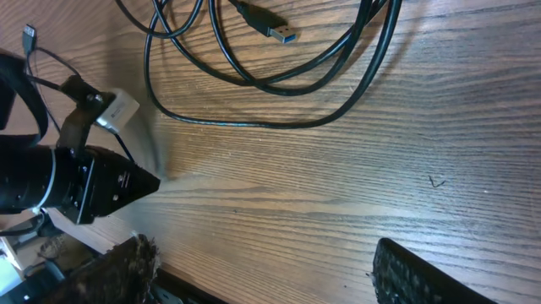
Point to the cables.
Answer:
[270, 80]

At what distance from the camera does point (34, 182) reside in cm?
22.6

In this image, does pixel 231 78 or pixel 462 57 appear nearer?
pixel 462 57

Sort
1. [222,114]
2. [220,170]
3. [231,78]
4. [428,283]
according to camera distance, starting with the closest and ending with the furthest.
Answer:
[428,283] → [231,78] → [222,114] → [220,170]

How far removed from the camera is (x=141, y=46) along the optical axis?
280mm

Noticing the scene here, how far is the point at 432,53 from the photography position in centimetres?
14.9

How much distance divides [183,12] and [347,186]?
0.199 meters

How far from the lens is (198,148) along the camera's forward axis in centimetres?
29.1

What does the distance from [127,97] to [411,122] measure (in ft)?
0.854

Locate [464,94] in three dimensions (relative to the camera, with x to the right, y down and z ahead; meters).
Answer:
(0.107, -0.031, 0.148)

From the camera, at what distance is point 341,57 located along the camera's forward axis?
6.08 inches

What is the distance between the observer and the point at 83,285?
0.061 m

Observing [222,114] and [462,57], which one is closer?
[462,57]

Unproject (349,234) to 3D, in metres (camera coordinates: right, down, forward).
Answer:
(0.067, 0.069, 0.225)

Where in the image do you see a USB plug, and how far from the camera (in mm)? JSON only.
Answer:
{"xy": [275, 30], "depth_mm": 179}

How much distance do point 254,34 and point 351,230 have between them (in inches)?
6.75

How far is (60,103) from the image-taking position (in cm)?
44.3

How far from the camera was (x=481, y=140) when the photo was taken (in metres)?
0.152

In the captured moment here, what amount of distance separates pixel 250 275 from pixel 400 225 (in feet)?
0.649
